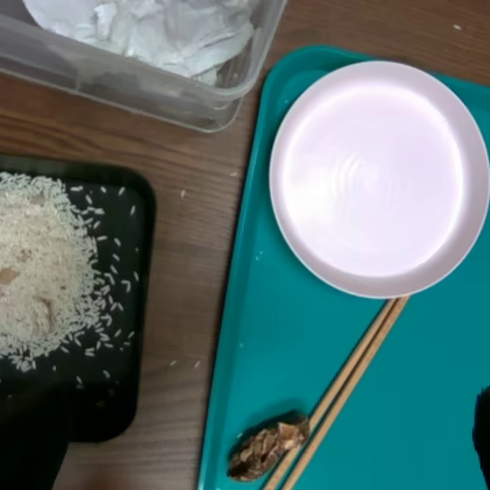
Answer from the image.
Should someone push the white tissue at (184, 36) rightward, as the camera sees it, to bring it within the gripper's reach?
Answer:
yes
If someone looks at this photo as it is, which side, left or right, should they search for the teal tray at (474, 338)?
Answer:
right
